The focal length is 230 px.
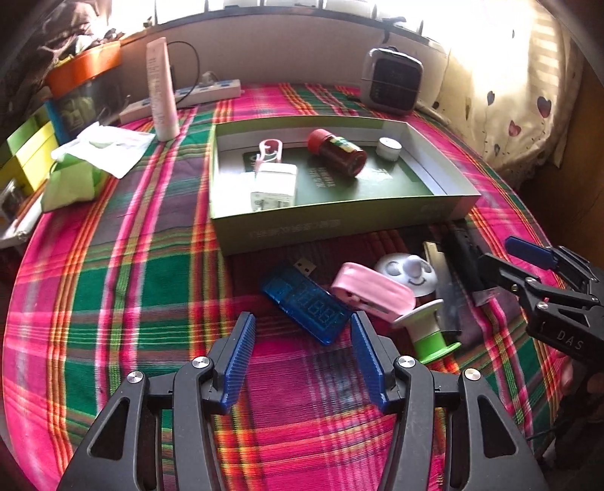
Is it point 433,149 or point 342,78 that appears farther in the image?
point 342,78

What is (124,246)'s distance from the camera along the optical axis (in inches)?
5.83

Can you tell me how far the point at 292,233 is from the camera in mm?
149

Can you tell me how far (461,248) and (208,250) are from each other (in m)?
0.190

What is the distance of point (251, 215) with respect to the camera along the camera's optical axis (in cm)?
12.6

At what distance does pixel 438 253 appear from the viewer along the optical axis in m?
0.158

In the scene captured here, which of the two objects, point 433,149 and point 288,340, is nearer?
point 288,340

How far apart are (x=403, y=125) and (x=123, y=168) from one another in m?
0.342

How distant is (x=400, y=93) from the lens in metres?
0.331

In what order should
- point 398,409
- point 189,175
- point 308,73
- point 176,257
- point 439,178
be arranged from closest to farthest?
1. point 398,409
2. point 176,257
3. point 189,175
4. point 439,178
5. point 308,73

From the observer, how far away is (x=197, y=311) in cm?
12.7

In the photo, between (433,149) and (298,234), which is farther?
(433,149)

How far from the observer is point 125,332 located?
4.40 inches

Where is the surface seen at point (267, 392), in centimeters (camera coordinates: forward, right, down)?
(10.5, -1.7, 7.0)

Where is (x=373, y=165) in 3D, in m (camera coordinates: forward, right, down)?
(0.231, 0.079, -0.100)

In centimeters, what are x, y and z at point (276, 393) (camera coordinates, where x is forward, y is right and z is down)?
(10.5, -1.3, 7.1)

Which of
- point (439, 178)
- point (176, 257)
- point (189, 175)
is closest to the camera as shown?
point (176, 257)

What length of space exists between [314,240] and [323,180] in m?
0.073

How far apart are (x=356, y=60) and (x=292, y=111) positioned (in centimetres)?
33.4

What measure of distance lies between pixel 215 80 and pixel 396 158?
16.96 inches

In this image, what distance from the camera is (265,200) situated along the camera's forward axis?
163mm

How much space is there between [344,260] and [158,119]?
0.283 meters

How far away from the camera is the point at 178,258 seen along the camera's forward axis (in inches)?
5.78
